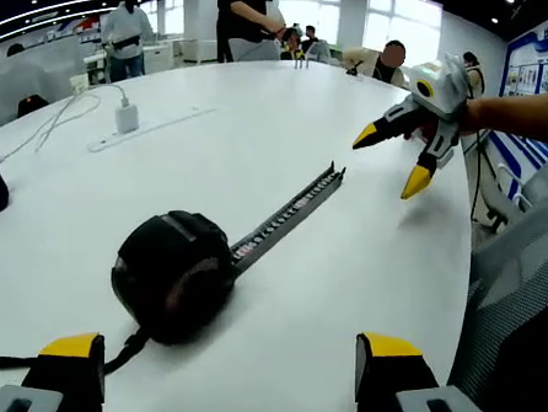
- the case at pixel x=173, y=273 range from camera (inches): 5
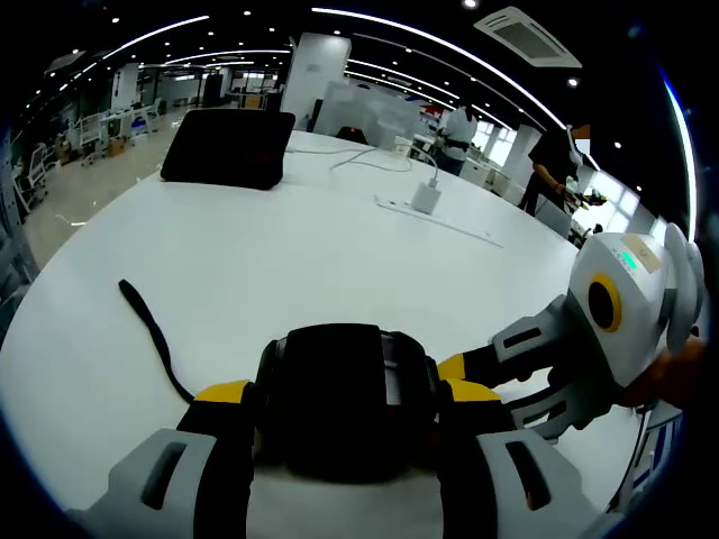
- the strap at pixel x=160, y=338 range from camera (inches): 5
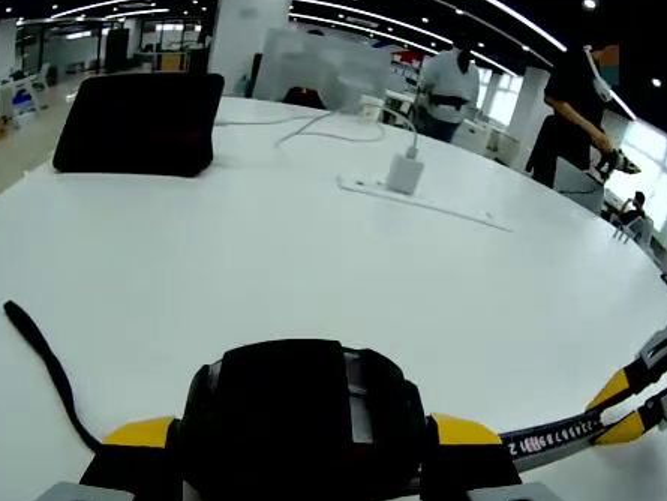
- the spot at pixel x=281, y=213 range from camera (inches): 13
